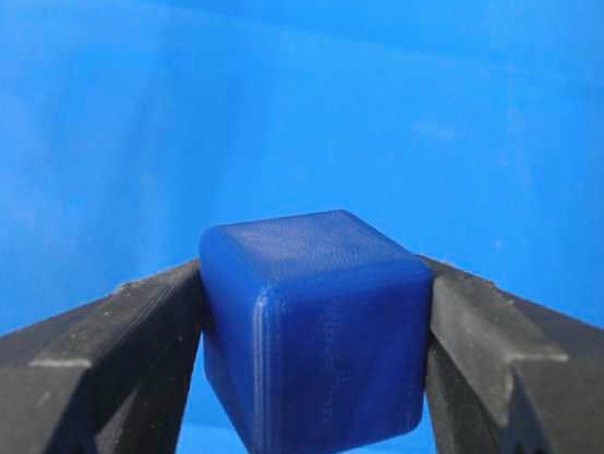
Query: how far the block at (312,336) from point (116,208)
Measure in centimetres. Reply in plain English.
Result: Approximately 33.3 centimetres.
Query: Camera-to-block at (312,336) range? Measure in centimetres. Reply in plain English.
Result: Looks like 12.4 centimetres.
Query: distance between point (8,319) and point (219,81)? Measure in centimetres. Reply in plain English.
Result: Around 20.2 centimetres.
Query: In this picture, how far from the camera is point (423,301)? Measure in centimetres. Reply in plain English.
Result: That's 12.6 centimetres.
